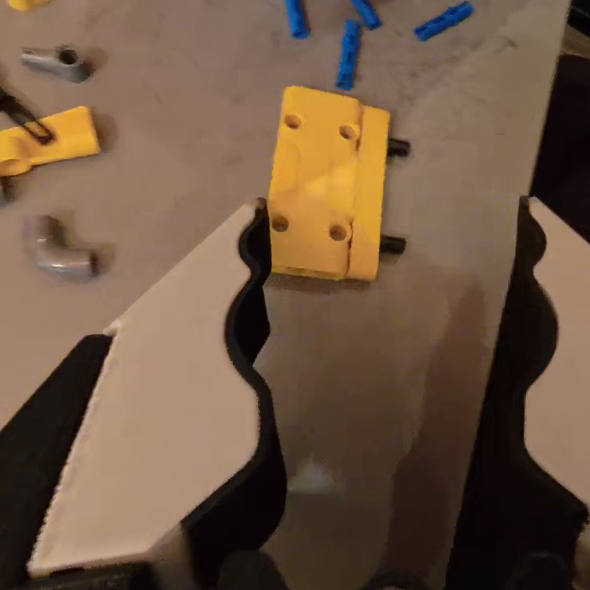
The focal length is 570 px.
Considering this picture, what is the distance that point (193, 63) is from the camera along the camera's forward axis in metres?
0.174

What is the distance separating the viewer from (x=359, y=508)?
148 millimetres

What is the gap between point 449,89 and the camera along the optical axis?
0.594 ft

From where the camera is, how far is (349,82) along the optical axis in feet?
0.573

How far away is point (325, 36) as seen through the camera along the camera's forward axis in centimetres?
18.1
